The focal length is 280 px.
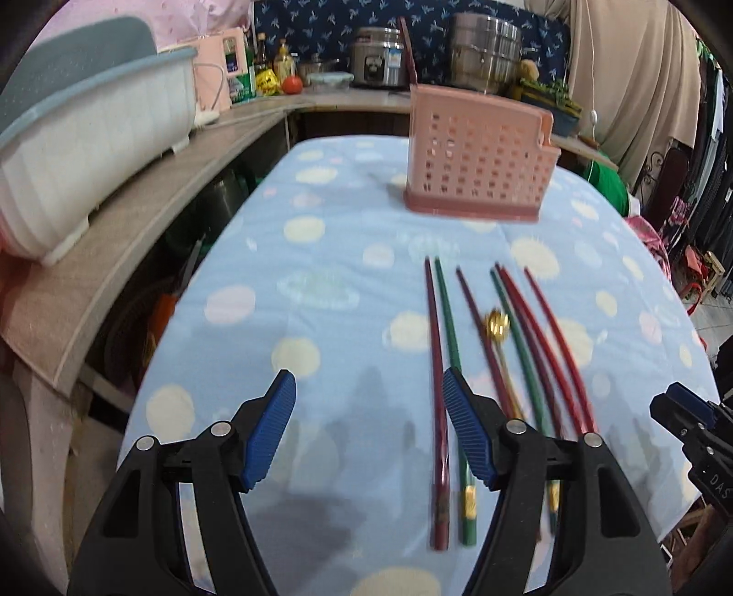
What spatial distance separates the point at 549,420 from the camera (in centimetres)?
15.9

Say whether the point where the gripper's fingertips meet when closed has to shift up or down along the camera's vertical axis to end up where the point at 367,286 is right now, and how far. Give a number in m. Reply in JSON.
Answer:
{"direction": "up", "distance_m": 0.044}

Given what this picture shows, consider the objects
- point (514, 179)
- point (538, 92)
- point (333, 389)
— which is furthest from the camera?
point (538, 92)

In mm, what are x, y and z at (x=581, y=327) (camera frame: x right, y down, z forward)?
(205, 28, 211)

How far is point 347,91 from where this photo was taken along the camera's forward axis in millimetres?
784

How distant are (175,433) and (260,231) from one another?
22.4 cm

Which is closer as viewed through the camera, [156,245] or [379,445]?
[379,445]

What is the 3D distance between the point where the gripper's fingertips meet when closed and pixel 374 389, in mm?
57

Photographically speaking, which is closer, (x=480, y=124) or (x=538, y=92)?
(x=480, y=124)

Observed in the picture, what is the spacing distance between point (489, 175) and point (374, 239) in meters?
0.153

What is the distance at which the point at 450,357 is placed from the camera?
0.646 ft

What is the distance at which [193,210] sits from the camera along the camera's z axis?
515mm

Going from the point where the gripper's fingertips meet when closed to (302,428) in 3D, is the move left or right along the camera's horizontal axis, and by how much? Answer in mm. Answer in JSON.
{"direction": "left", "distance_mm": 41}

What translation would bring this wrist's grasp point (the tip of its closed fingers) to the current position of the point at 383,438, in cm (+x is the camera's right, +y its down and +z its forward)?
(1.0, 5.3, 2.8)

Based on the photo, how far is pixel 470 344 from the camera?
0.203 m

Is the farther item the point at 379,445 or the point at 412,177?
the point at 412,177

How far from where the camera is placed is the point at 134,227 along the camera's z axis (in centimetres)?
20.0

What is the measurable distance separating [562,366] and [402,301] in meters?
0.148

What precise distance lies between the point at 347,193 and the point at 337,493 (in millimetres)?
328

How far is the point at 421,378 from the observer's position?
18.6cm

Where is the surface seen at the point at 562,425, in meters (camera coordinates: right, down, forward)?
(0.143, 0.093, 0.153)

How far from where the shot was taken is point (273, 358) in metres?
0.195

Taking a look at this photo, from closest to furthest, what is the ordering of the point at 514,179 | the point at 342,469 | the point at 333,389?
the point at 342,469 → the point at 333,389 → the point at 514,179

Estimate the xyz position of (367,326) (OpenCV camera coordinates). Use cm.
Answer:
(0.0, 2.2, 21.4)

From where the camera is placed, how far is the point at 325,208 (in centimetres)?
32.4

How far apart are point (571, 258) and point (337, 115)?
29.57 inches

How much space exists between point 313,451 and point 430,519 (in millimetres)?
84
